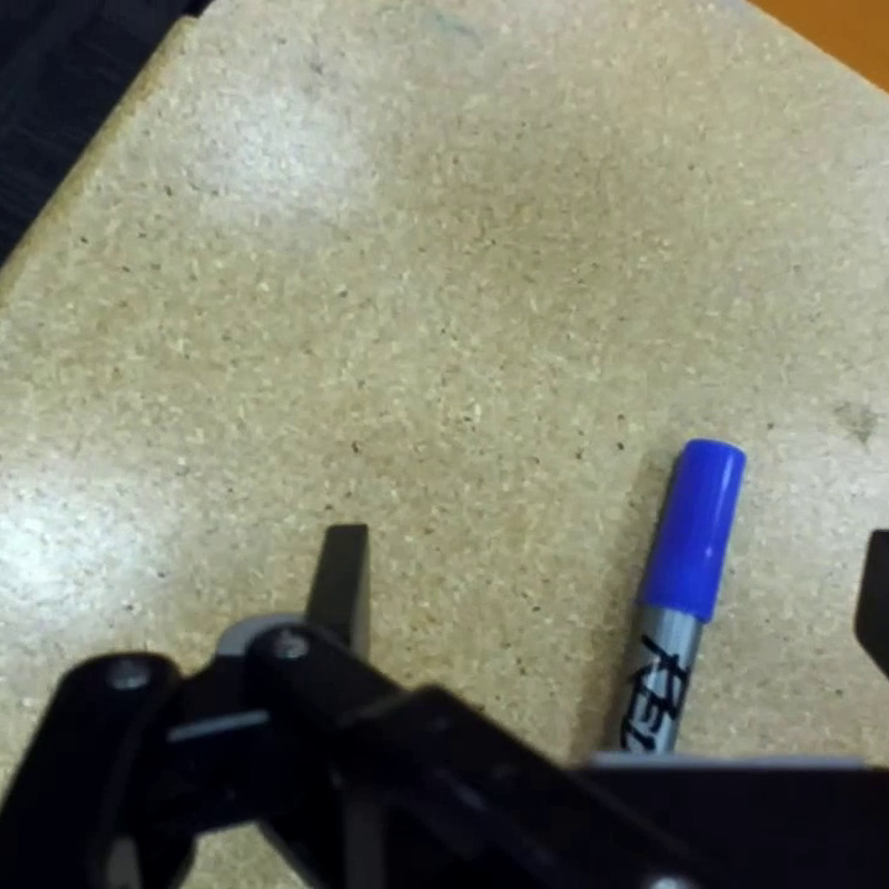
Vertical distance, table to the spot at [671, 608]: 1.5cm.
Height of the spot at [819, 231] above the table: 0.0cm.
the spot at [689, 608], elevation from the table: 1.8cm.
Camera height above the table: 22.4cm.
